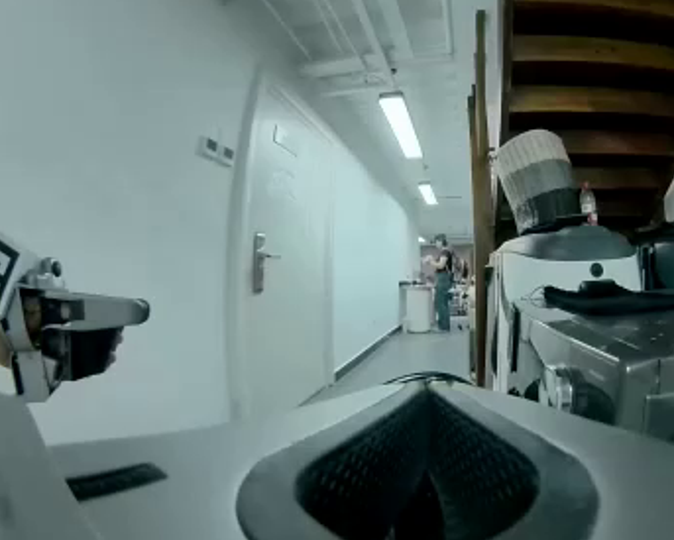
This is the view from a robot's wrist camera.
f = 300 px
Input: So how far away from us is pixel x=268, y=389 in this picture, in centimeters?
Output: Pixel x=268, y=389 sits about 182.4 centimeters away.
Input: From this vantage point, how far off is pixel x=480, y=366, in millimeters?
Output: Its depth is about 1882 millimeters.
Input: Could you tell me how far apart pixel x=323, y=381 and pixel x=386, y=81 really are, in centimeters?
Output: Somewhere around 237.1 centimeters.
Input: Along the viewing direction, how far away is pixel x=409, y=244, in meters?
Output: I'd estimate 4.371 meters.
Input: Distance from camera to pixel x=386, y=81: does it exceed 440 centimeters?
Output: Nope
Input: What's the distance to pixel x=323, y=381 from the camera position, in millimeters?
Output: Depth: 2443 millimeters.
